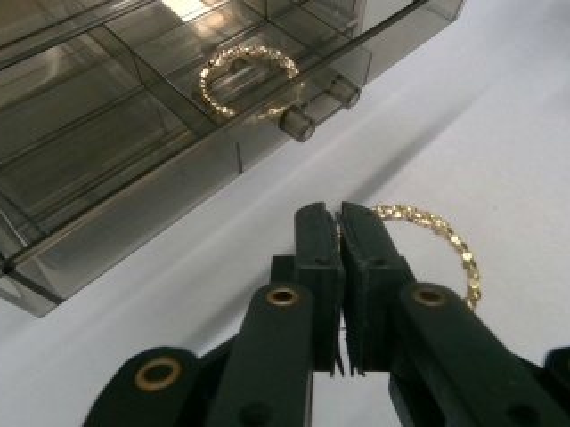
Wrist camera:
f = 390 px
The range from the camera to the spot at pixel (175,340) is 18 cm.
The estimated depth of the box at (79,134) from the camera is 16 cm.
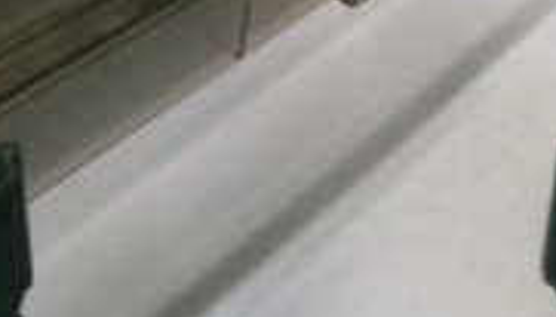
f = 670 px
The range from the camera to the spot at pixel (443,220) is 21 cm.
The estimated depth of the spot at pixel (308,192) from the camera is 21 cm.
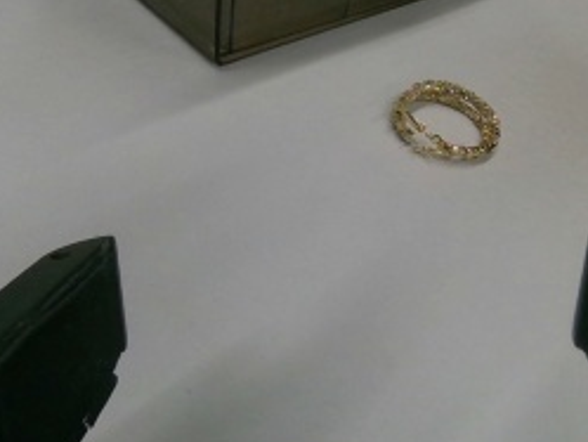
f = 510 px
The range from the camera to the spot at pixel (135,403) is 13 cm.
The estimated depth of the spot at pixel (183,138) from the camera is 19 cm.
